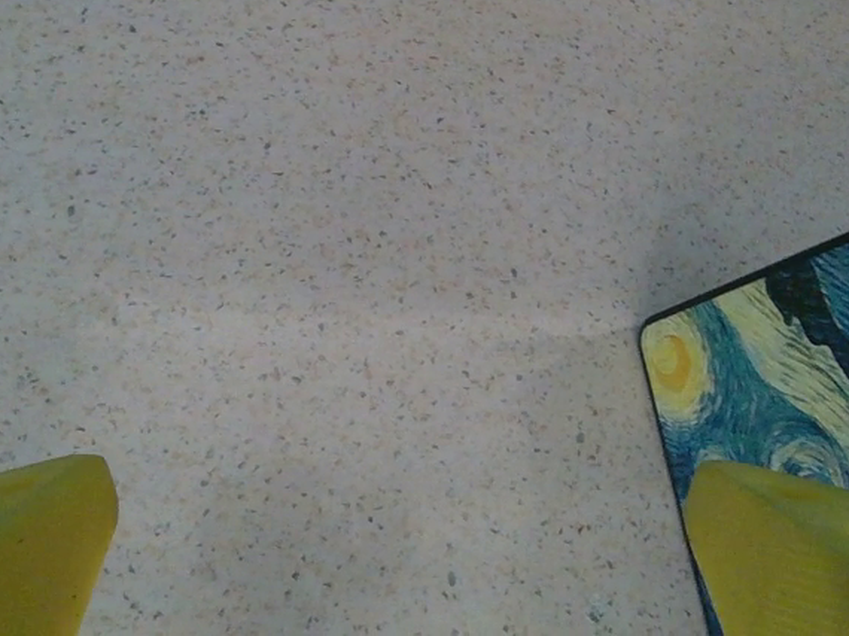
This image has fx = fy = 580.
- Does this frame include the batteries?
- no
